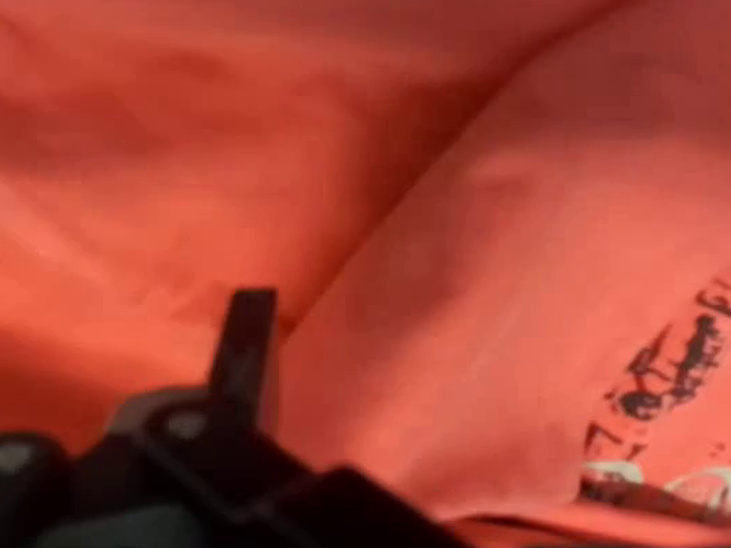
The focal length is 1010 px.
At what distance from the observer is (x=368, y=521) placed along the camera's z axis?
0.307 feet

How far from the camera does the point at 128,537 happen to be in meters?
0.115

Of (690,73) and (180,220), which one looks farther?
(180,220)

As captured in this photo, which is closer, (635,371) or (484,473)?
(484,473)

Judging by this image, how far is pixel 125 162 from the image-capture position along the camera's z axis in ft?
0.616

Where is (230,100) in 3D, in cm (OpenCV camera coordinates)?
(-2.6, -3.3, 19.0)

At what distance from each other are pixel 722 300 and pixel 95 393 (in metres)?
0.139

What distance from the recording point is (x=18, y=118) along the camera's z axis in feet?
0.602

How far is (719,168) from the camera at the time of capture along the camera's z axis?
0.563ft

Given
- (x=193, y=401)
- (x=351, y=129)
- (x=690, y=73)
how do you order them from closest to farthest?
(x=193, y=401)
(x=690, y=73)
(x=351, y=129)

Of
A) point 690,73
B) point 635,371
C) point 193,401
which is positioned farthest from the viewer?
point 635,371

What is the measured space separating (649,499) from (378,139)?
12.3cm

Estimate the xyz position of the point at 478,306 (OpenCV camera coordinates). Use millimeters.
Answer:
(19, 5, 173)

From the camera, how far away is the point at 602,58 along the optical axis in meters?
0.169

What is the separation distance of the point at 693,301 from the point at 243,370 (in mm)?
133

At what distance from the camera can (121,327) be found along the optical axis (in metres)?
0.211

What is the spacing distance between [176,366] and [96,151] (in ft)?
0.172

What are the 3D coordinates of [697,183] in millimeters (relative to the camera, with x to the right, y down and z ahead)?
(56, -16, 172)

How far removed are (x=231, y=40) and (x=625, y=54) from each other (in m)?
0.070

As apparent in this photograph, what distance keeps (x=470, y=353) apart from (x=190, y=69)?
0.074 meters

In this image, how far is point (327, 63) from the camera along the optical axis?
184mm

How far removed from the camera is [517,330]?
0.179m

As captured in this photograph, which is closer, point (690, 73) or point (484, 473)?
point (690, 73)
